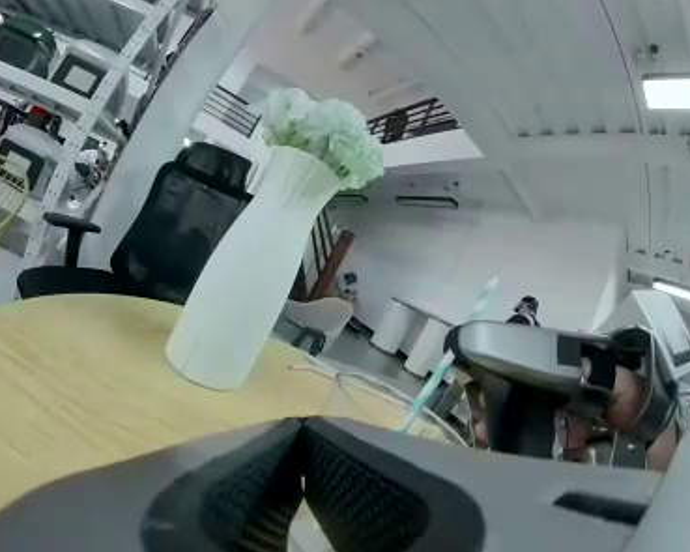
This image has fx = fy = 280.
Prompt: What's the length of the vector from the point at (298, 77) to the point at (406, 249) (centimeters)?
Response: 465.9

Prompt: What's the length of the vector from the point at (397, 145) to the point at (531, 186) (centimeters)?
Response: 199.2

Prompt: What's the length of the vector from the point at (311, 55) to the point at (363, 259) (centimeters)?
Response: 484.8

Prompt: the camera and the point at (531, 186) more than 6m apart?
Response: No.

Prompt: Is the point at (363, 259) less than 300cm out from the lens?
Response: No.

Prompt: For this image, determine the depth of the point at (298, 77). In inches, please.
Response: 223.1

